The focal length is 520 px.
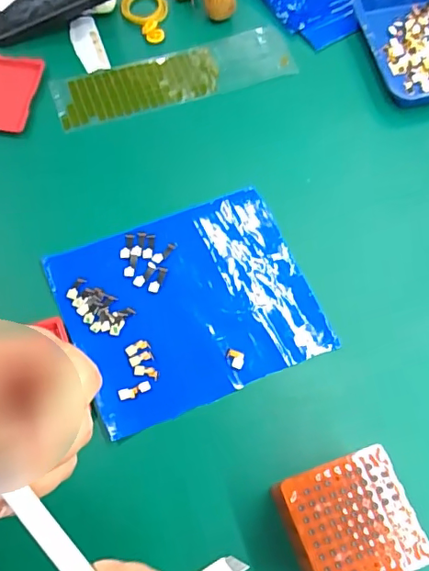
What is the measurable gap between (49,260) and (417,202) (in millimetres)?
376

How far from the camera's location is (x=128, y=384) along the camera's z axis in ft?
1.52

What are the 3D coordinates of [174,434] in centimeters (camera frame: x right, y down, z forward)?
(-3.6, 13.3, 44.6)

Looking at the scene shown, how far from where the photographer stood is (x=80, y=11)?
0.64 metres

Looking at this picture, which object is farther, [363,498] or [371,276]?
[371,276]

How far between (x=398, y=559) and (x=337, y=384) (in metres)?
0.16

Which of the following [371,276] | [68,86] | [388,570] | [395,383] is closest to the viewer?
[388,570]

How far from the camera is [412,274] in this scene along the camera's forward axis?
0.52m

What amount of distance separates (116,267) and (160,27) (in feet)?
1.01

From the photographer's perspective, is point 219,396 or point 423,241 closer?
point 219,396

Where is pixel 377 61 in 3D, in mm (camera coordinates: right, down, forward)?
(183, -247, 630)

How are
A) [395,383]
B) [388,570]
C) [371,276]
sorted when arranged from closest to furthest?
[388,570] < [395,383] < [371,276]

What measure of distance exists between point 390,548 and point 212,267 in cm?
29.3

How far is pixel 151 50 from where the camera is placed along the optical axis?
65.6 centimetres

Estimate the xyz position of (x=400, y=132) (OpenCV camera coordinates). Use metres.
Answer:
(0.204, -0.162, 0.601)

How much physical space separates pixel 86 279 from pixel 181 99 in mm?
245

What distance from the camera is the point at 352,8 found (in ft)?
2.19

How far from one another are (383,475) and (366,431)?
70mm

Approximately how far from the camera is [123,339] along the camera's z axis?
482mm

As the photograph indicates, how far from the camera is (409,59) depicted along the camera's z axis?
638mm

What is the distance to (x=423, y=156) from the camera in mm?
580

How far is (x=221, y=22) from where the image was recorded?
0.65 m

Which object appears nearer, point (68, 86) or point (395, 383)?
point (395, 383)
